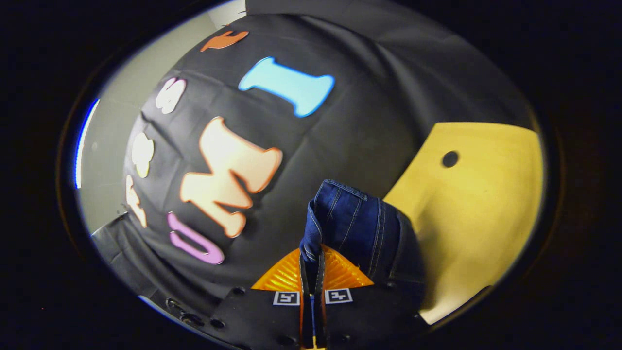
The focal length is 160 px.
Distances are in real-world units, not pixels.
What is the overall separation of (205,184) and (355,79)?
632mm

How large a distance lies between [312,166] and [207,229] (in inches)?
19.65

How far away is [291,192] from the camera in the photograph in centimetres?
48.3

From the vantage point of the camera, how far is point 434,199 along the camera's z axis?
0.833 feet

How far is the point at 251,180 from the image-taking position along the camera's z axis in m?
0.462

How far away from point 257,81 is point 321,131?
0.270m

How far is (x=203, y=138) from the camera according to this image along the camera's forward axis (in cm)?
40.9

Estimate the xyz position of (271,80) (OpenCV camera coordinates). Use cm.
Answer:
(-11.6, -33.3, 37.0)

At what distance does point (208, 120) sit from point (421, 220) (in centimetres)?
66.1

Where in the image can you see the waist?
(350, 223)

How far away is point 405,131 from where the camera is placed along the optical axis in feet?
1.438

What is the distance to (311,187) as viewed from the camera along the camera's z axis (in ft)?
1.571

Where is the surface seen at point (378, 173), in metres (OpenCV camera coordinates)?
(0.221, -0.020, 0.473)

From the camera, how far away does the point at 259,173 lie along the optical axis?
0.458m

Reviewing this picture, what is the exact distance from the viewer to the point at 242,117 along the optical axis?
0.400 m
